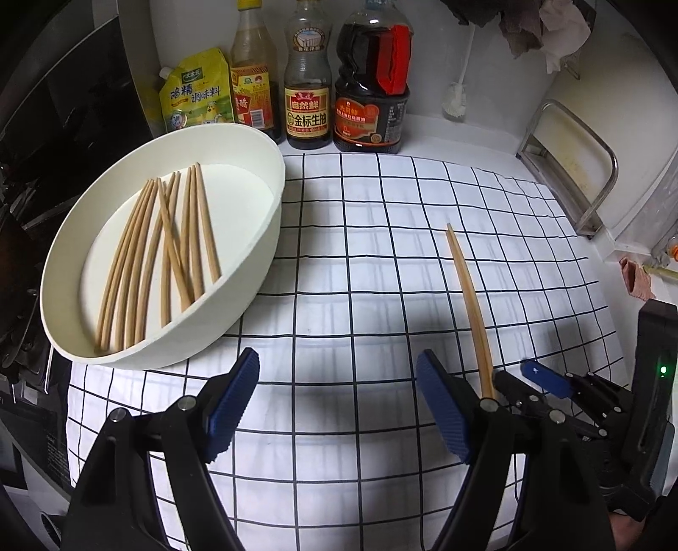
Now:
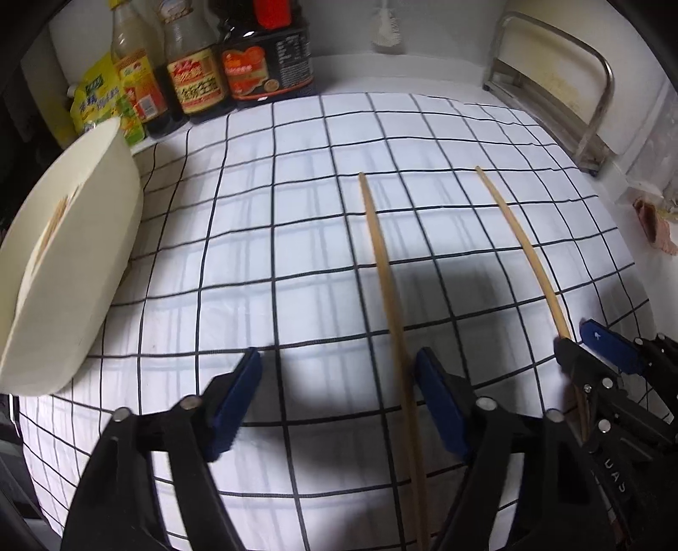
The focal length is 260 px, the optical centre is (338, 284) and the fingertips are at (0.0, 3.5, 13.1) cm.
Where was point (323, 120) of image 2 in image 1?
[416, 181]
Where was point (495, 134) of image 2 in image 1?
[524, 207]
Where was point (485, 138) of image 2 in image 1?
[518, 210]
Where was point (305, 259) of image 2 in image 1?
[419, 283]
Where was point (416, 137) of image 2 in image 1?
[476, 206]
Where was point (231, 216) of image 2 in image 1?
[364, 244]
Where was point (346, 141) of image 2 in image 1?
[432, 202]
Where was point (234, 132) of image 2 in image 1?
[348, 172]
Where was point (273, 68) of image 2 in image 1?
[381, 125]
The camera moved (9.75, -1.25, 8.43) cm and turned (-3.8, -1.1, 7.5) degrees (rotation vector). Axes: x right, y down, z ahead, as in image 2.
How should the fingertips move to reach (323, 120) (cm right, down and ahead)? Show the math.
In image 1: (416, 181)
Lens distortion: too large to triangulate
Estimated depth ≈ 20.1 cm
Right of the camera ≈ -1.3 cm
Down from the camera ≈ -14.8 cm
From the fingertips = (right, down, depth) - fingertips = (-1.3, -14.8, 20.1) - (0.0, 3.5, 13.1) = (-1.3, -18.3, 7.0) cm
Between the fingers? no
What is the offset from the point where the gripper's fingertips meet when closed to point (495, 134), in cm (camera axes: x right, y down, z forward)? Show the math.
In image 1: (524, 207)
Lens distortion: too large to triangulate
Estimated depth ≈ 19.7 cm
Right of the camera ≈ 16.1 cm
Down from the camera ≈ -15.4 cm
From the fingertips = (right, down, depth) - fingertips = (16.1, -15.4, 19.7) - (0.0, 3.5, 13.1) = (16.1, -18.9, 6.6) cm
Between the fingers? no
